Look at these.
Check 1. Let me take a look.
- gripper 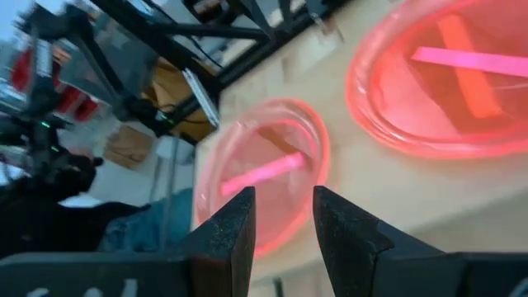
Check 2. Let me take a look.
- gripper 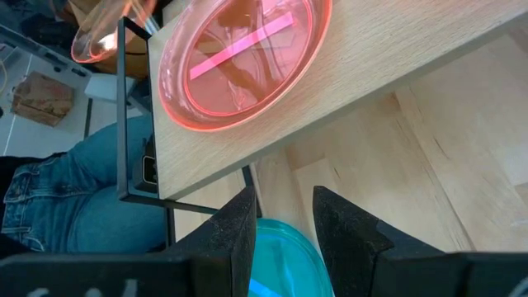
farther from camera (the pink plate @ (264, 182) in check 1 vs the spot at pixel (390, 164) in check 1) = the pink plate @ (264, 182) in check 1
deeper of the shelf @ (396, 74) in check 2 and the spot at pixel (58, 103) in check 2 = the spot at pixel (58, 103) in check 2
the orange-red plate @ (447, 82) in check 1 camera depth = 19.1 cm
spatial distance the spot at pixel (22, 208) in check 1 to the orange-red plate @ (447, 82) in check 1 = 77.2 cm
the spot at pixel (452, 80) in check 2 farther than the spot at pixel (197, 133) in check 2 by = 5.1 cm
